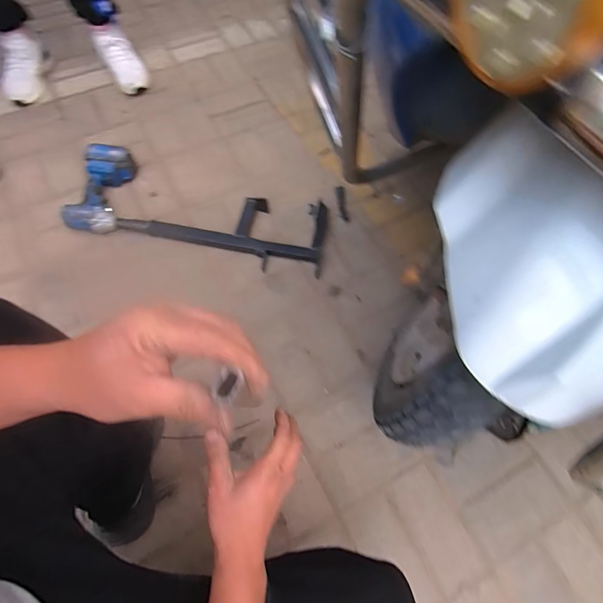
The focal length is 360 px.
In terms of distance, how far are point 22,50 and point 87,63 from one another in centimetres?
17.0

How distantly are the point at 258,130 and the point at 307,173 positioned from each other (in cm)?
25.3

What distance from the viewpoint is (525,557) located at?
64.2 cm

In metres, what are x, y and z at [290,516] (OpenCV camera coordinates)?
(-0.018, 0.387, 0.662)

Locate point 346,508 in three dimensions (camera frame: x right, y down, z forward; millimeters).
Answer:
(83, 376, 664)

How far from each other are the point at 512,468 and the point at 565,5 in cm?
77.0

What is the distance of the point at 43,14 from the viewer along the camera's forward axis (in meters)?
1.314

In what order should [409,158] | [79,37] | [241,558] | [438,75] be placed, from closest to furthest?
[241,558], [438,75], [409,158], [79,37]

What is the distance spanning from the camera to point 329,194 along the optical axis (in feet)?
3.145

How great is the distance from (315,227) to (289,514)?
0.637 meters

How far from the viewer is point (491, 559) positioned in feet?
2.088

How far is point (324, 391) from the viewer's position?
0.767m

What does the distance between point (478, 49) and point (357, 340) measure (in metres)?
0.685

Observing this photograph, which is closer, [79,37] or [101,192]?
[101,192]

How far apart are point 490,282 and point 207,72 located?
1.275m

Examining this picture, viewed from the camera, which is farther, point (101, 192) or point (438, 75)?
point (101, 192)

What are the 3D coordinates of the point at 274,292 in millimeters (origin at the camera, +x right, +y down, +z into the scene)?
(-62, -21, 864)

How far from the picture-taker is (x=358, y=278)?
0.888 metres

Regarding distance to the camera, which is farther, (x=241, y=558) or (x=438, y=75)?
(x=438, y=75)

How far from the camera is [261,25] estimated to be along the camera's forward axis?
1324 millimetres

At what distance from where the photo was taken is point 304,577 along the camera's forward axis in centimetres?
41.5

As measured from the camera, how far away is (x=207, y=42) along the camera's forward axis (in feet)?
4.226

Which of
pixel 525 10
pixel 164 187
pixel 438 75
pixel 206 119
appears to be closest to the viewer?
pixel 525 10
